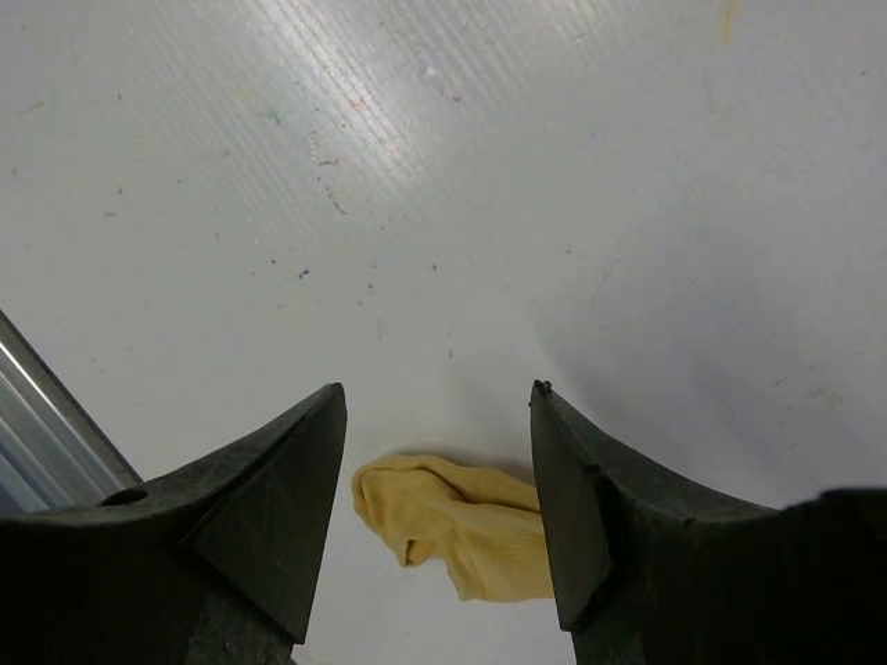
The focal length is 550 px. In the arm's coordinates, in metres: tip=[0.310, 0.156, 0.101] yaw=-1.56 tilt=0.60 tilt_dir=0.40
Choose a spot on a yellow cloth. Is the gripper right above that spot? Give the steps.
Yellow cloth: pixel (476, 518)
Going straight down, the gripper lands at: (498, 308)
Gap right in the picture ≈ -0.004 m
Gap up in the picture ≈ -0.093 m
Picture right, in the arm's axes = (cos(yaw), sin(yaw)) = (cos(-1.56), sin(-1.56)) = (0.011, -1.000)
Picture up, in the arm's axes = (-sin(yaw), cos(yaw)) = (1.000, 0.011)
Move = gap right × picture right + gap up × picture up = -0.004 × (0.011, -1.000) + (-0.093) × (1.000, 0.011) = (-0.093, 0.003) m
New position = tip + move = (0.310, 0.156) + (-0.093, 0.003) = (0.217, 0.159) m
Distance to move = √((-0.093)² + 0.003²) = 0.093 m
Lined up (within 0.02 m)? 0.093 ≥ 0.02, so no
